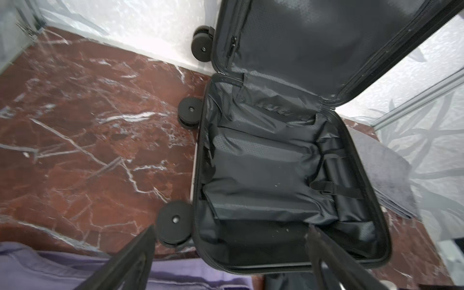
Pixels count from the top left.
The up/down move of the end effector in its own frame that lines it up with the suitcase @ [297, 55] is 90 mm up.
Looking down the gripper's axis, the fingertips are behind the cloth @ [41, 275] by 46 mm.
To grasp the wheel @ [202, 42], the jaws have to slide left.
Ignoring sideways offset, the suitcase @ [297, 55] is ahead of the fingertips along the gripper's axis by 322 mm.
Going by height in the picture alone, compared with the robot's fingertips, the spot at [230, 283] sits lower.
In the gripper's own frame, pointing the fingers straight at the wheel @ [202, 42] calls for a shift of 59 mm to the left and 114 mm up.
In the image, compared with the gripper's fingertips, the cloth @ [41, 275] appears lower.
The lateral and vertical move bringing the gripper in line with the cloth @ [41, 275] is 219 mm to the left and 123 mm down.
